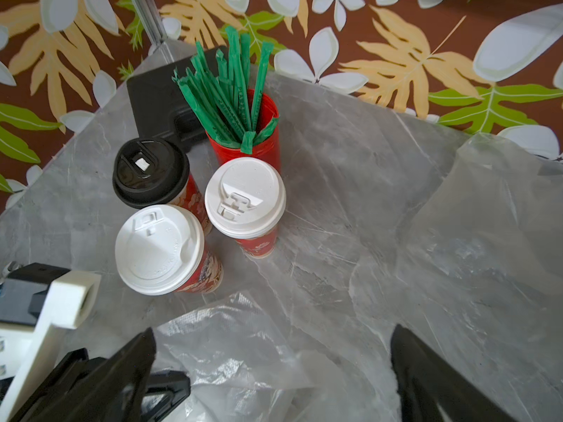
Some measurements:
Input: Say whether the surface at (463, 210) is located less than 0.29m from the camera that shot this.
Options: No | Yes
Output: No
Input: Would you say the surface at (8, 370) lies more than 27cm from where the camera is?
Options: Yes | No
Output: No
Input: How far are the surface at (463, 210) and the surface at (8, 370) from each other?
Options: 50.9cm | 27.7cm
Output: 50.9cm
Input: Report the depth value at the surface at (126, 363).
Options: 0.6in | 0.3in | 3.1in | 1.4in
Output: 3.1in
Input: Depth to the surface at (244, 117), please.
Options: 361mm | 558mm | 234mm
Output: 361mm
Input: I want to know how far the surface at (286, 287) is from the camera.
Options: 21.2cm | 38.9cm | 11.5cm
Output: 38.9cm
